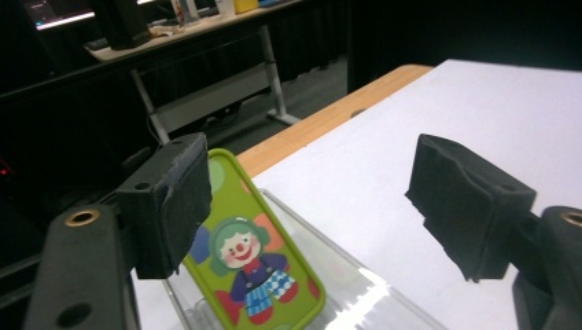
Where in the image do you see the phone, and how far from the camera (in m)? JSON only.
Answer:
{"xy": [257, 253], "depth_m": 0.224}

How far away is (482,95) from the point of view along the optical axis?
1.536 feet

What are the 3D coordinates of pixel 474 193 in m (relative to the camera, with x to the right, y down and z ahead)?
(0.048, 0.007, 0.078)

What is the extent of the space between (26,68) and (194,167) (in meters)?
1.36

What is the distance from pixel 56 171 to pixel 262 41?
122.9cm

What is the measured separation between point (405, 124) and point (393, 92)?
0.16 metres

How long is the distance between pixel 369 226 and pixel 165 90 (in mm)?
1622

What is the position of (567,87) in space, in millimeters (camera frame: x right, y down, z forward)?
(412, -116, 441)

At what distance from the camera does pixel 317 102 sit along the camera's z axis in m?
2.06

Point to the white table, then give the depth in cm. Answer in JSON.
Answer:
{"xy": [424, 117], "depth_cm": 44.5}

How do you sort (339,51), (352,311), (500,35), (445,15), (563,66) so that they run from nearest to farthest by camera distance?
(352,311)
(563,66)
(500,35)
(445,15)
(339,51)

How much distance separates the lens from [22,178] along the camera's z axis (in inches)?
55.56

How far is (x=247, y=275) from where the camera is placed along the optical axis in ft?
0.71

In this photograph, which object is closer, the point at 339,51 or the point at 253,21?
the point at 253,21

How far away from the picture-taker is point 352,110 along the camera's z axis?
545 mm

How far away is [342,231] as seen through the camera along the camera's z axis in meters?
0.30

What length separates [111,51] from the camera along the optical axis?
102.6cm

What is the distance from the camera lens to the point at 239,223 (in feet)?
0.75

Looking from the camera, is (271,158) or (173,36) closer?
(271,158)
